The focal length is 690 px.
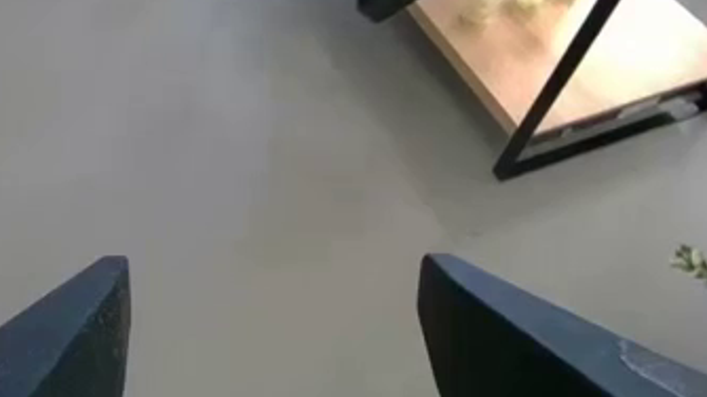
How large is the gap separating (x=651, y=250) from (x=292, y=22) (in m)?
0.297

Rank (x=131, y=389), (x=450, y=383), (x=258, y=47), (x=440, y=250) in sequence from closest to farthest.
1. (x=450, y=383)
2. (x=131, y=389)
3. (x=440, y=250)
4. (x=258, y=47)

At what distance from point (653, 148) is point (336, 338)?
11.14 inches

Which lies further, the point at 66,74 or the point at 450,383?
the point at 66,74

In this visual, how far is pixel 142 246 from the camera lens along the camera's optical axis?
401mm

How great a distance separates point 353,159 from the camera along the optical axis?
0.473 meters

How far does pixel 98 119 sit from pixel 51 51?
0.075 meters

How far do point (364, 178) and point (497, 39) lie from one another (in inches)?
5.48

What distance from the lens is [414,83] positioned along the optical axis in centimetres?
52.6

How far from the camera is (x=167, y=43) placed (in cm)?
49.8

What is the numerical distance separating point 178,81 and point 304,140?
10.1 cm

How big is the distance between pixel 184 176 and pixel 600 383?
38.9 centimetres

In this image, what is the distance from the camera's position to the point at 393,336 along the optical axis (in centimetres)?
40.4

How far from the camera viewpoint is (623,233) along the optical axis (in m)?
0.484

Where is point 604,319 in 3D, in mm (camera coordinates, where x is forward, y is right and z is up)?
(441, 145, -71)

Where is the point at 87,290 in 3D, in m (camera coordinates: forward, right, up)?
(0.088, -0.035, -0.012)

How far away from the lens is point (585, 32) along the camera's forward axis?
385 millimetres

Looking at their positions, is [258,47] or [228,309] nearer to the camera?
[228,309]

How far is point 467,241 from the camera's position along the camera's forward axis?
45.3 cm

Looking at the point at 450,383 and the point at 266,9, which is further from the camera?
the point at 266,9

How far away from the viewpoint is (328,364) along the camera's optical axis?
38.5cm

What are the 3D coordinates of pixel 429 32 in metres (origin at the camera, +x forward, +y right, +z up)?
(0.505, 0.052, 0.118)

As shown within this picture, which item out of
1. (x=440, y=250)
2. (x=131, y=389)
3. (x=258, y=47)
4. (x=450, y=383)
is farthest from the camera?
(x=258, y=47)
